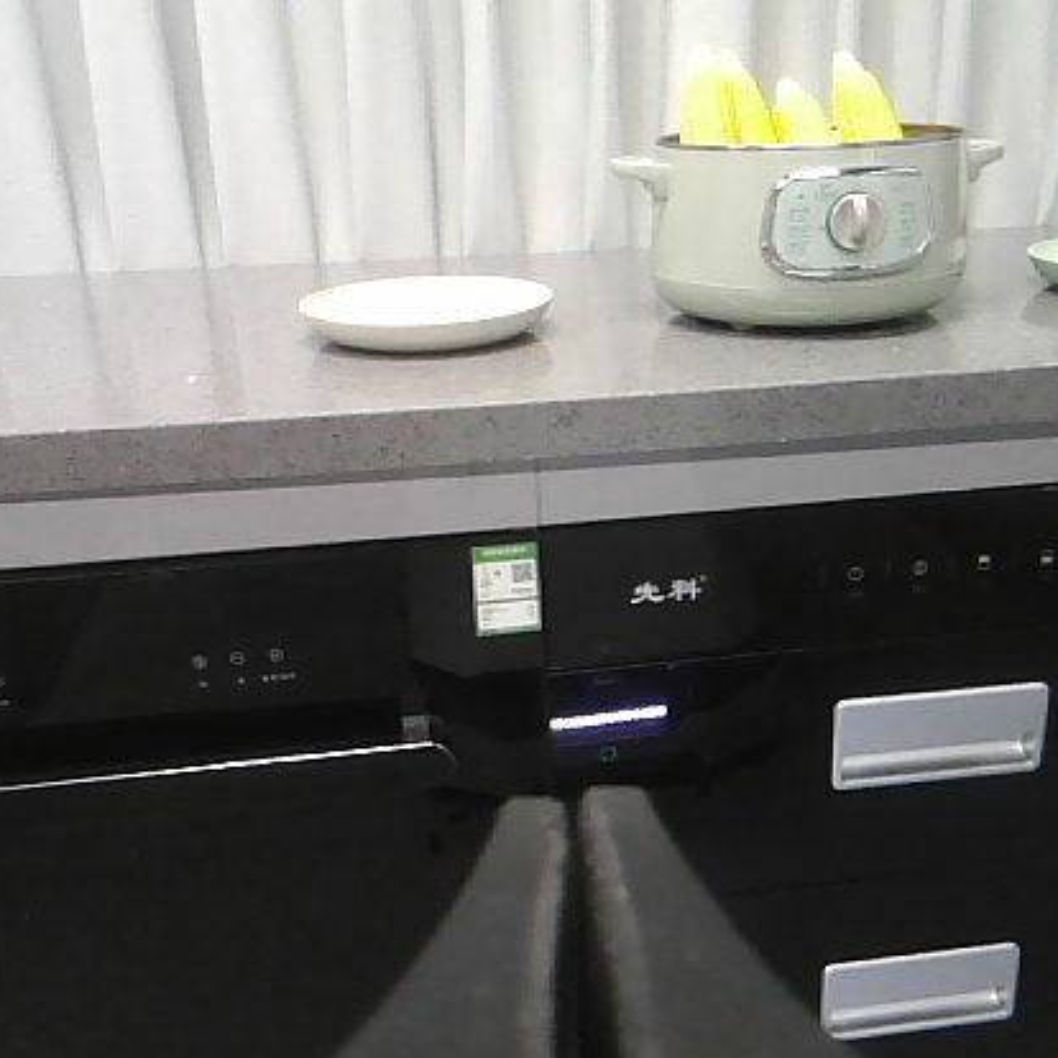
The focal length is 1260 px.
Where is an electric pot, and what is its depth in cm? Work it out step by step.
Location: (793, 236)
Edges: (807, 146), (814, 324)
Span in the image = √((814 - 807)² + (324 - 146)²) = 178 px
Real span ≈ 12.4 cm
Distance from the camera = focal length × real span / span in the image = 1260 × 12.4 / 178 = 87.8 cm
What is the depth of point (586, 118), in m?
1.358
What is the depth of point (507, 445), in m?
0.812
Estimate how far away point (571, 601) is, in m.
0.872
